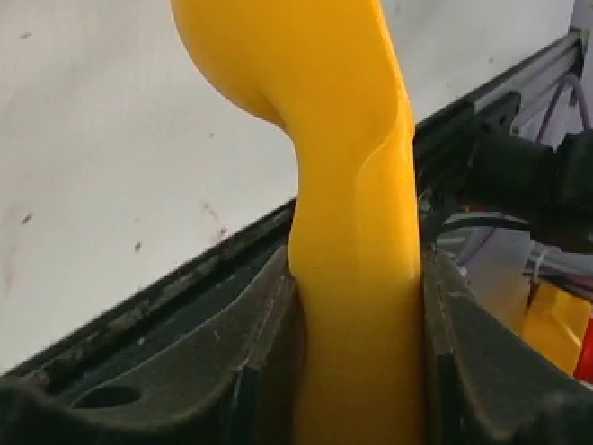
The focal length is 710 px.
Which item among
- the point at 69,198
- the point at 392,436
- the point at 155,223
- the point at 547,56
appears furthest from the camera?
the point at 547,56

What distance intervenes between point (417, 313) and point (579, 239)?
395 millimetres

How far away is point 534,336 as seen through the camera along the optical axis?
91.1cm

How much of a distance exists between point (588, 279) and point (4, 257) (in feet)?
2.47

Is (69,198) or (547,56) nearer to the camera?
(69,198)

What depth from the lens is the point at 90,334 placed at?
11.15 inches

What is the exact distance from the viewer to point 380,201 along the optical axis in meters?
0.12

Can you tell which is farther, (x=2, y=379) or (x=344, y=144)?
(x=2, y=379)

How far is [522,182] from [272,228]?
0.784 ft

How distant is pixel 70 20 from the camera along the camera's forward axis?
0.746 ft

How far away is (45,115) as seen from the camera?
232mm

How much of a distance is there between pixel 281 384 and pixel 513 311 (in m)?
0.80

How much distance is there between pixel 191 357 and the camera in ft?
0.30

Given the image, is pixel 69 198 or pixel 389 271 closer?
pixel 389 271

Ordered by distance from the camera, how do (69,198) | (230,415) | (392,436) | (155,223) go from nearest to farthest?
1. (230,415)
2. (392,436)
3. (69,198)
4. (155,223)

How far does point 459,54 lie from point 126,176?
303 millimetres

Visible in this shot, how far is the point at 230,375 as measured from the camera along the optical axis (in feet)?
0.28

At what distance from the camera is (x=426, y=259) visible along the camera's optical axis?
0.446ft

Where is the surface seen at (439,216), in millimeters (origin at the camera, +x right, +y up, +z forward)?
(110, 5, 532)

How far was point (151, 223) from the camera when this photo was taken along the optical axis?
28.8 cm

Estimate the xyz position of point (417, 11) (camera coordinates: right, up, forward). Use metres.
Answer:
(0.074, 0.129, 0.416)

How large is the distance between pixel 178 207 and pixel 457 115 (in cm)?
28.8

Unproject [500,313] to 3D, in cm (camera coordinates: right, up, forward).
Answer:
(23.7, -10.5, 80.0)
